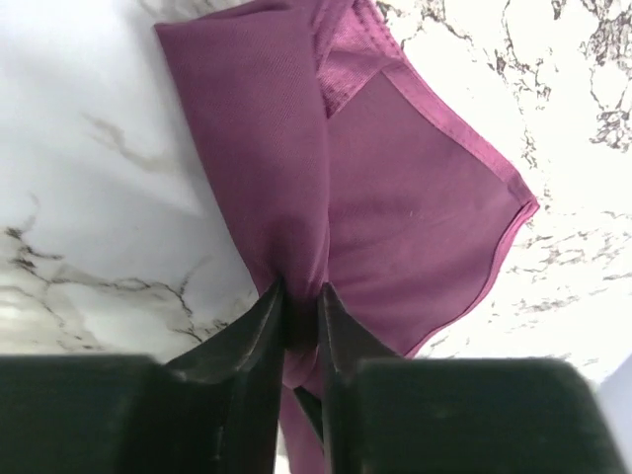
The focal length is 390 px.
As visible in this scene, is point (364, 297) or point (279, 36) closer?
point (279, 36)

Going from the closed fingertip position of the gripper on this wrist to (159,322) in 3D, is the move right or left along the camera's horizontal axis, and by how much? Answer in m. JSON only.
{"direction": "left", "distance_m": 0.053}

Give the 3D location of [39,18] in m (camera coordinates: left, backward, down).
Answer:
(0.063, -0.086, -0.050)

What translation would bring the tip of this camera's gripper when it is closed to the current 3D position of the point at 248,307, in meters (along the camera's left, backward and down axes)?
(0.023, -0.013, 0.009)

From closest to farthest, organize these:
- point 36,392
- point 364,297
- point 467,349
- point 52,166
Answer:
point 36,392
point 52,166
point 364,297
point 467,349

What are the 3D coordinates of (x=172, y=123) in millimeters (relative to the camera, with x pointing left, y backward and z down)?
(42, -111, -34)

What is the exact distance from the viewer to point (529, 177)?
0.218 m

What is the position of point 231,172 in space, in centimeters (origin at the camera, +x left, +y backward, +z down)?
(2.7, -12.1, -2.2)

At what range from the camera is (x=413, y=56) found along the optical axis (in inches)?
5.47

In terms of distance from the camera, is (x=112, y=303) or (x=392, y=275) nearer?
(x=112, y=303)

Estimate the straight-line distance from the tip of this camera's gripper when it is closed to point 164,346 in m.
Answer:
0.059

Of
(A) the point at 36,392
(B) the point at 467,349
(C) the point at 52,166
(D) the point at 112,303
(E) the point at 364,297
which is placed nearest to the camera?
(A) the point at 36,392

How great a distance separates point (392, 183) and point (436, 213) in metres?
0.038

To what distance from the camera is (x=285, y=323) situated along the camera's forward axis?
131 mm

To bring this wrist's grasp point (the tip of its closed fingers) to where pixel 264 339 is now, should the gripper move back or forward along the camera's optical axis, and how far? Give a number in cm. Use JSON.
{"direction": "back", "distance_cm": 5.9}

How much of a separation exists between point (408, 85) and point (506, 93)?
0.060 metres

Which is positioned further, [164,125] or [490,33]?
[490,33]

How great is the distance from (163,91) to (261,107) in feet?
0.088

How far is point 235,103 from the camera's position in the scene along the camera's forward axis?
0.110 metres

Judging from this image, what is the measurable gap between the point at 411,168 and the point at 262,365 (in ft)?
0.372

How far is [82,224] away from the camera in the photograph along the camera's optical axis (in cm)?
11.3

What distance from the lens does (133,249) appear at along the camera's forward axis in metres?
0.125

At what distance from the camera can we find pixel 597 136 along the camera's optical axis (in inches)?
9.11

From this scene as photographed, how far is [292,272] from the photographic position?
0.434 ft

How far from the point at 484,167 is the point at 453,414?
181 millimetres

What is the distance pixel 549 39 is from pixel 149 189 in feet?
0.583

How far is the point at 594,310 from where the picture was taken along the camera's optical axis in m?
0.418
